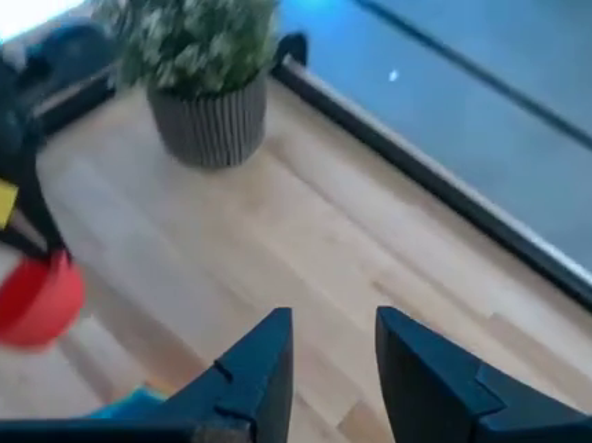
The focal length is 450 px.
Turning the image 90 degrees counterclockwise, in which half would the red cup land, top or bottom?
bottom

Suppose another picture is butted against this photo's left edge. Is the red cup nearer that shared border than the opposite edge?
yes

